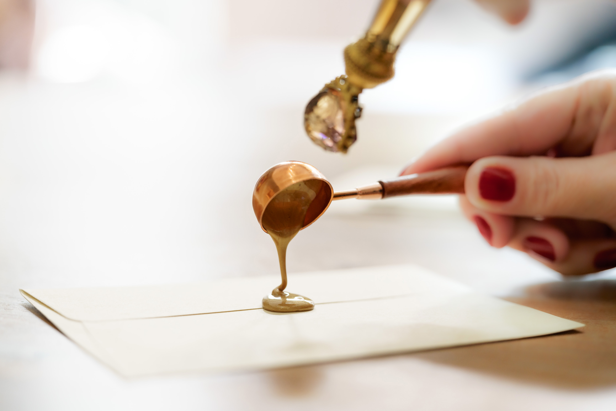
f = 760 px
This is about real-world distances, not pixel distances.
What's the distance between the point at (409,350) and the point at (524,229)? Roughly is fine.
6 in
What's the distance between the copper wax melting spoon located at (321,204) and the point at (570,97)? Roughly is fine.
5 in
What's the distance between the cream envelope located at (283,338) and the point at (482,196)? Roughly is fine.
5 in
